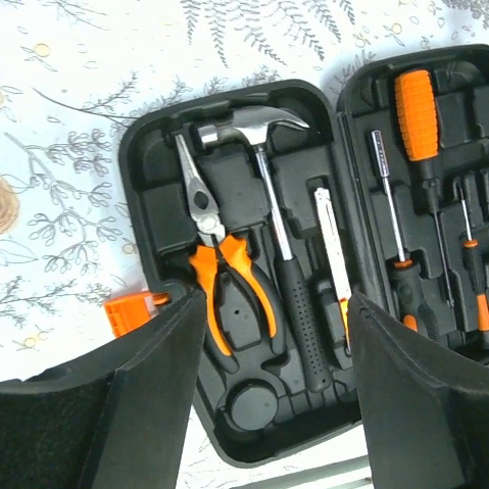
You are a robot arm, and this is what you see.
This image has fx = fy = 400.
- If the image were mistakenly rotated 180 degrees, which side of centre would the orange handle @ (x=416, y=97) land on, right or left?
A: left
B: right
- A
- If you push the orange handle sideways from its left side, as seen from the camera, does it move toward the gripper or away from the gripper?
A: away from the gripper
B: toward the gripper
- A
